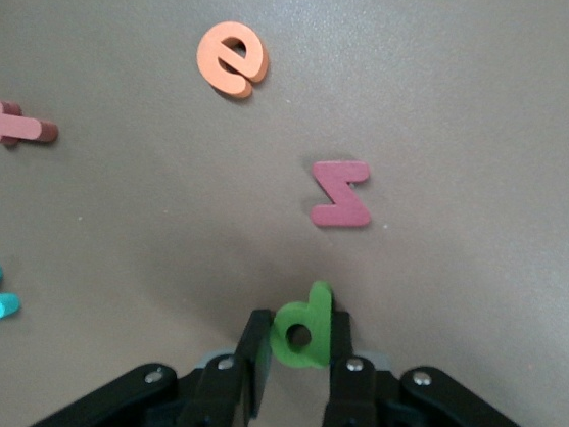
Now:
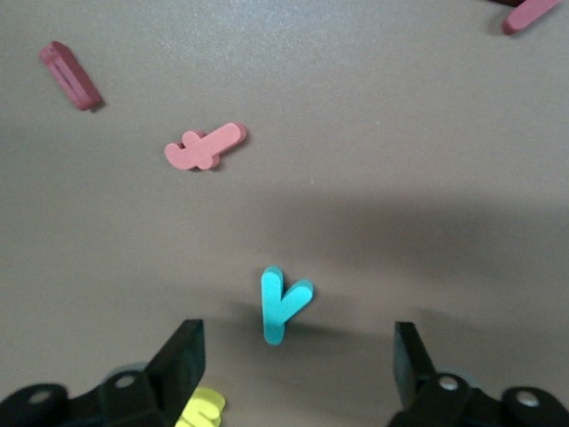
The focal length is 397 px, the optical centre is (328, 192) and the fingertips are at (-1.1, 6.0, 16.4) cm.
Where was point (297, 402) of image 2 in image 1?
out of view
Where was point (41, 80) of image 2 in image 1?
out of view
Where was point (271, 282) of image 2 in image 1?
out of view
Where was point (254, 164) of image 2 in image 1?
[43, 168]
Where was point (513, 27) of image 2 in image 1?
[314, 218]
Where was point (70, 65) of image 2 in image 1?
out of view
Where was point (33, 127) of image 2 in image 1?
out of view
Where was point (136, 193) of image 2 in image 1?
out of view
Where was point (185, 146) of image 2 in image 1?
out of view
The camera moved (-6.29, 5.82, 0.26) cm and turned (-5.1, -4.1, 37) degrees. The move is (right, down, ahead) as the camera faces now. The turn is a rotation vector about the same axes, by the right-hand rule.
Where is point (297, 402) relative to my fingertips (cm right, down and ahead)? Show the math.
In image 1: out of view, so can't triangulate
Depth: about 19.2 cm
Right of the camera = (x - centre x) * depth / focal length = (297 - 328) * 19.2 / 397 = -1.5 cm
Down from the camera = (y - centre y) * depth / focal length = (402 - 192) * 19.2 / 397 = 10.2 cm
From the fingertips = (right, down, depth) - fingertips = (-1.5, 10.2, 19.2) - (-1.1, 6.0, 16.4) = (-0.4, 4.2, 2.8) cm
Is that point where the fingertips would close? no
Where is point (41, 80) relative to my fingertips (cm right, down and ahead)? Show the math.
In image 1: out of view, so can't triangulate
Depth: about 17.1 cm
Right of the camera: about -12.5 cm
Down from the camera: about -4.9 cm
From the fingertips = (right, down, depth) - fingertips = (-12.5, -4.9, 17.1) - (-1.1, 6.0, 16.4) = (-11.4, -10.9, 0.7) cm
Is that point where the fingertips would close? no
